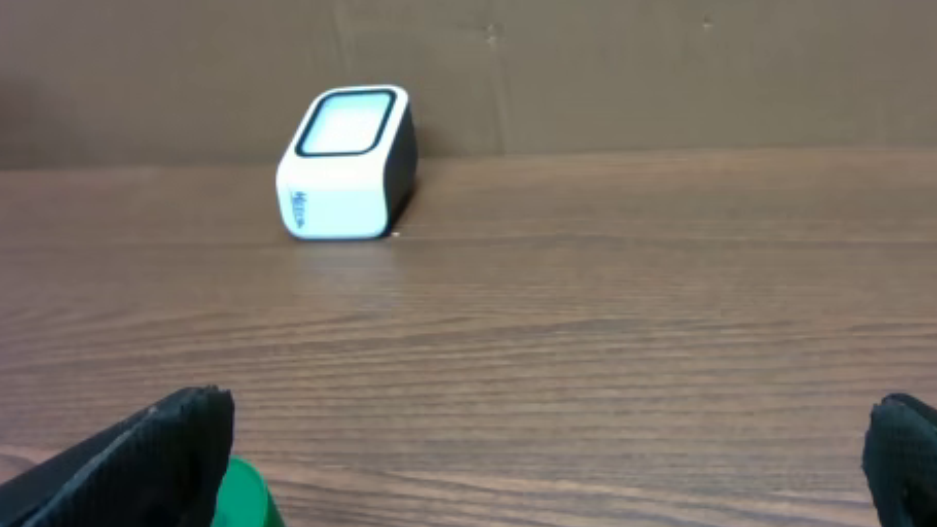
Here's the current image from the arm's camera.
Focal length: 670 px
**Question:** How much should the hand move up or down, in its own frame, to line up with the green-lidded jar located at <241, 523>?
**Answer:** down: 10.9 cm

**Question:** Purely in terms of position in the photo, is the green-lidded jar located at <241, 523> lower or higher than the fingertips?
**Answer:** lower

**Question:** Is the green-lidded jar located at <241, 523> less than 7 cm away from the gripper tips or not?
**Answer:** no

